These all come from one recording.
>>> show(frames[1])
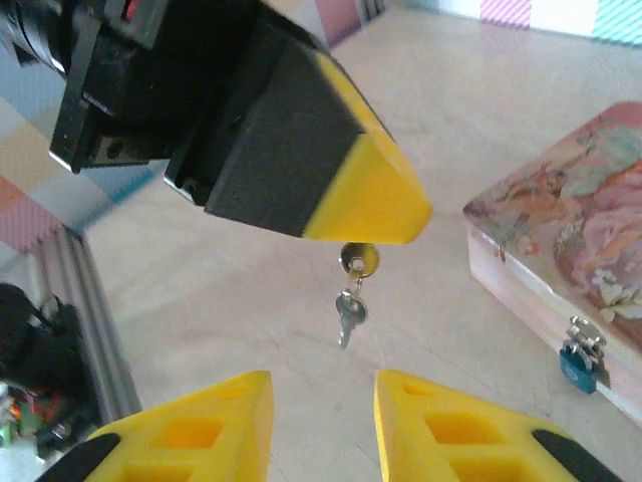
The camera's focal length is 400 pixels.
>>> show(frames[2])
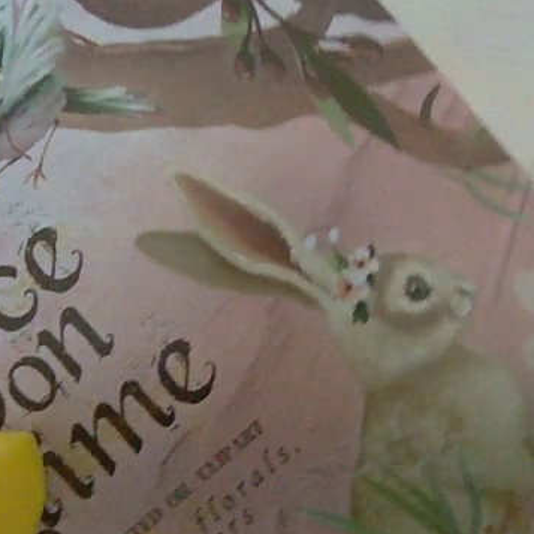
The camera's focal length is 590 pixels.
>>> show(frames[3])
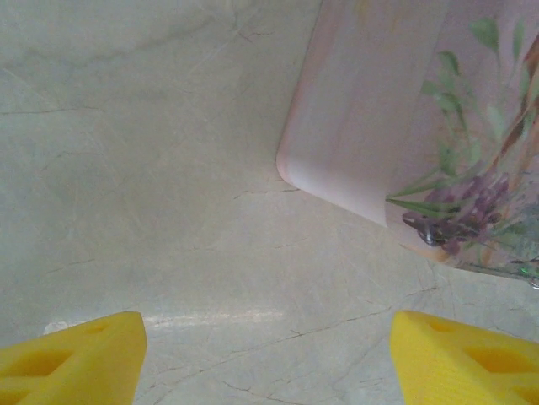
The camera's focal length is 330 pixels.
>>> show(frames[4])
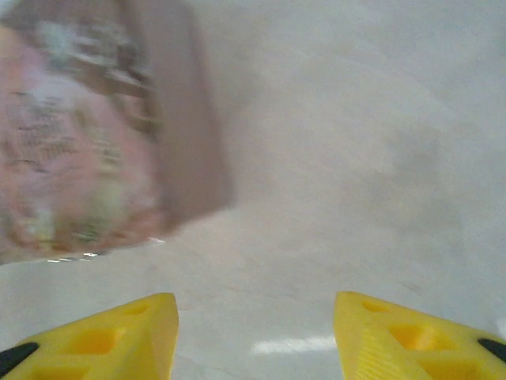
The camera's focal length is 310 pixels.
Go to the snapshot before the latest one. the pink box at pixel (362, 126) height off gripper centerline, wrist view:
5.1 cm up
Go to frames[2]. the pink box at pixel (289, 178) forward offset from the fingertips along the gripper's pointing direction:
3.1 cm
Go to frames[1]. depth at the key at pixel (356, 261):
13.7 cm
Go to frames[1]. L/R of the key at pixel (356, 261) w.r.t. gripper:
right
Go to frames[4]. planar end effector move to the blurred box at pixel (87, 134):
10.3 cm to the left and 1.9 cm up
